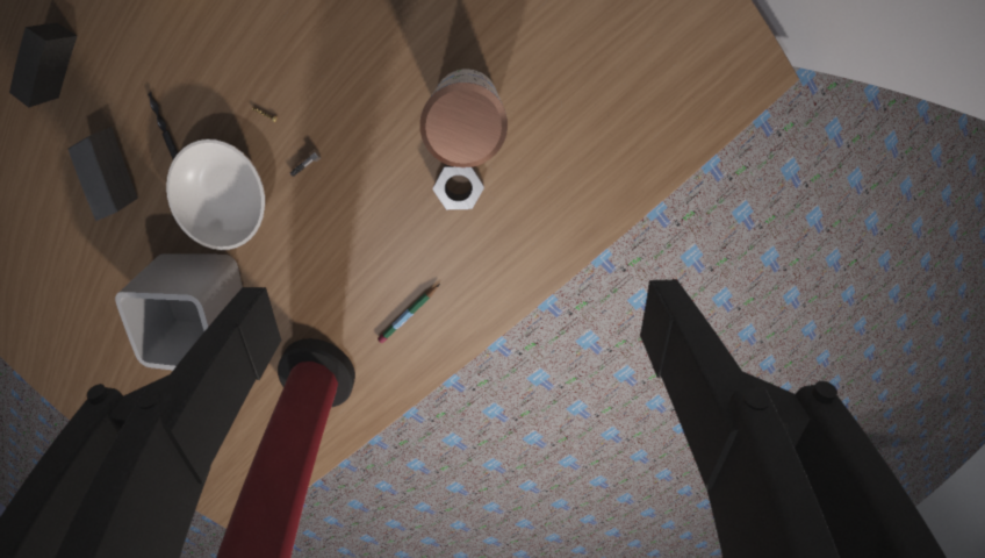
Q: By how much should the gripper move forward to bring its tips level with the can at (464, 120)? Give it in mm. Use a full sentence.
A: The gripper's remaining advance to be level with the can at (464, 120) is 190 millimeters.
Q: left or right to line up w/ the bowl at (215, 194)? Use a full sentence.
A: In this image, the bowl at (215, 194) sits on the gripper's left.
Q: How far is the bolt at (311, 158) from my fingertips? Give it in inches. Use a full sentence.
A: The Euclidean distance from the gripper fingertips to the bolt at (311, 158) is 13.6 inches.
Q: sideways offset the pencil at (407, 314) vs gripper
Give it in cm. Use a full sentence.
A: The side offset from the fingertips to the pencil at (407, 314) works out to 7.6 centimeters to the left.
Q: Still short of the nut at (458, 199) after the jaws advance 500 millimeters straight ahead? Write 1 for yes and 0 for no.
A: 0
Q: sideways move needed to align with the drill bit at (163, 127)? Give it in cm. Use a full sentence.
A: The arm's lateral step to align the jaws with the drill bit at (163, 127) is 30.9 centimeters to the left.
